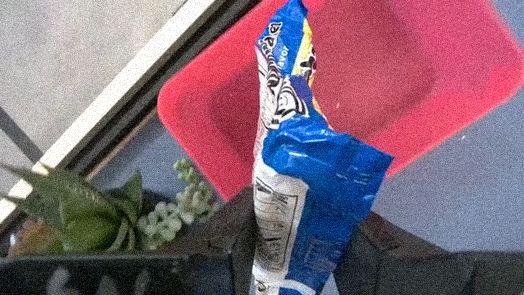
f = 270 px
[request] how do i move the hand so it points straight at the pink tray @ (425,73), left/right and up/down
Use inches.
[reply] That's 4.5 in right and 1.6 in up.
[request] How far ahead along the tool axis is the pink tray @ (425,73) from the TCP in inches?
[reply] 4.5 in or so.
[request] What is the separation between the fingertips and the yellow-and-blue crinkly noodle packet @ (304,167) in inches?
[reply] I'd put it at 1.9 in.
